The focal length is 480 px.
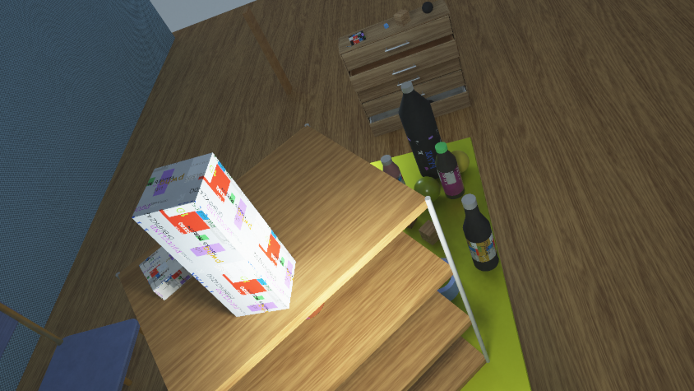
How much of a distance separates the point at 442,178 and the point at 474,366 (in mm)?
493

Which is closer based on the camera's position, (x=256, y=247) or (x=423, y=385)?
(x=256, y=247)

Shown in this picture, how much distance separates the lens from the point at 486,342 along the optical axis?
1.022m

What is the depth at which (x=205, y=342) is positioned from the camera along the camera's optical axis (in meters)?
0.617

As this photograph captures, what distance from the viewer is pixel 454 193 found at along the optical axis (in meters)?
1.304

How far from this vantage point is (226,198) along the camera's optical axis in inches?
20.43

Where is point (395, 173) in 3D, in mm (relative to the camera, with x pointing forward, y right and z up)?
(1317, 133, 62)

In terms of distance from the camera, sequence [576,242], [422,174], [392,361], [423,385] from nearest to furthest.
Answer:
[392,361], [423,385], [422,174], [576,242]

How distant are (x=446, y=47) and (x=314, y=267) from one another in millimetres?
2224

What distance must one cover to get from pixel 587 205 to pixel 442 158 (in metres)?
1.234

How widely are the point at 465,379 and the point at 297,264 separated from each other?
1.735ft

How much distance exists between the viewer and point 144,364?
2450mm

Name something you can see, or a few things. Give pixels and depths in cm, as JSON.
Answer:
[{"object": "box", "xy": [217, 235], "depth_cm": 50.0}, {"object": "bottle", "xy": [448, 172], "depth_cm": 124.7}, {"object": "cube", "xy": [428, 232], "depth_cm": 122.5}, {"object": "ball", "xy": [427, 188], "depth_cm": 129.3}]

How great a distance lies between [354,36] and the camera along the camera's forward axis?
266.2cm

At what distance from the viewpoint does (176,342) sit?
63.4 cm

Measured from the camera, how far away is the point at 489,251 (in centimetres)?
108.5

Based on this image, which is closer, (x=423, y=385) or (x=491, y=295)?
(x=423, y=385)

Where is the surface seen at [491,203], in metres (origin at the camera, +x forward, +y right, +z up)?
(2.328, 0.707, -0.040)
